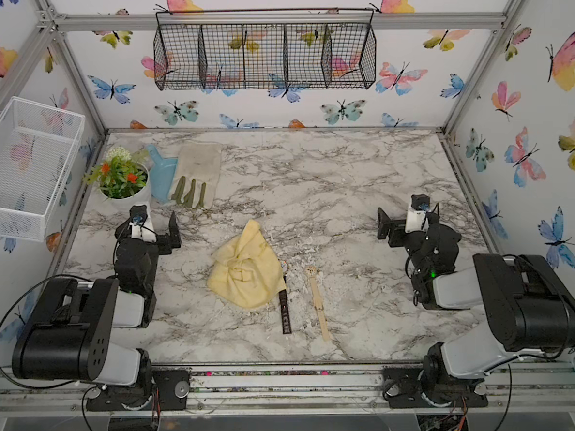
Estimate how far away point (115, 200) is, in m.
0.936
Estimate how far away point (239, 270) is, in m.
0.907
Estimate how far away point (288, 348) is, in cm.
81.2
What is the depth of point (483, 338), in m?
0.551
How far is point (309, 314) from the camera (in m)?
0.854
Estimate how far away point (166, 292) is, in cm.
88.9
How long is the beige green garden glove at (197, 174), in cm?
24.3
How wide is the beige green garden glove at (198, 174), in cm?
11.9
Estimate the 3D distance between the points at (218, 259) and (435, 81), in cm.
84.2
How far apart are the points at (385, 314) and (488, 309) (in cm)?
37.7
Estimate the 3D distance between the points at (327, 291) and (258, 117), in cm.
61.1
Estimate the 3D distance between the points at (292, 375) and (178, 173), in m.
0.611
